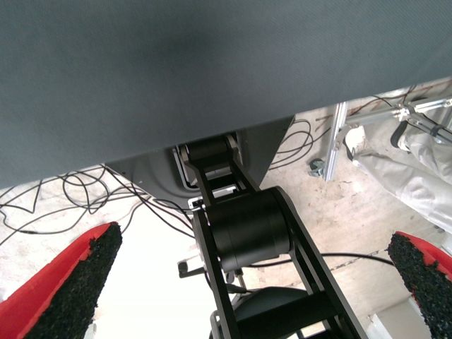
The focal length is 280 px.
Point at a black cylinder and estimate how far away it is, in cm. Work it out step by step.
Position in the image: (248, 227)
Edge pixels: (214, 239), (283, 218)
Size in the image = √((283 − 214)² + (239 − 218)²) = 72 px
Actual size ≈ 11.9 cm
Distance from the camera = focal length × actual size / size in the image = 280 × 11.9 / 72 = 46.3 cm
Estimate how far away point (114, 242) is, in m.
0.091
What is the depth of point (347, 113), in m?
1.216
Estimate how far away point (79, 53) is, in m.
0.124
